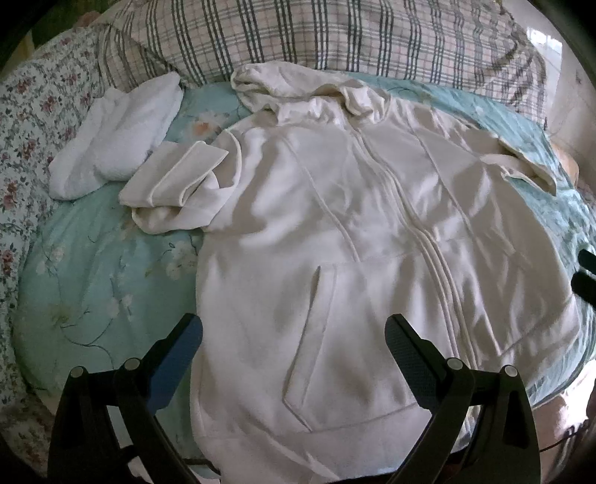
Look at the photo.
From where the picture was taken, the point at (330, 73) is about 0.43 meters away.
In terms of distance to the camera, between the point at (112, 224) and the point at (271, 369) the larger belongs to the point at (112, 224).
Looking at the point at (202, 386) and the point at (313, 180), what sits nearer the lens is the point at (202, 386).
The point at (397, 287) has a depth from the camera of 0.21 meters.
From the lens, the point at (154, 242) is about 0.27 meters away.
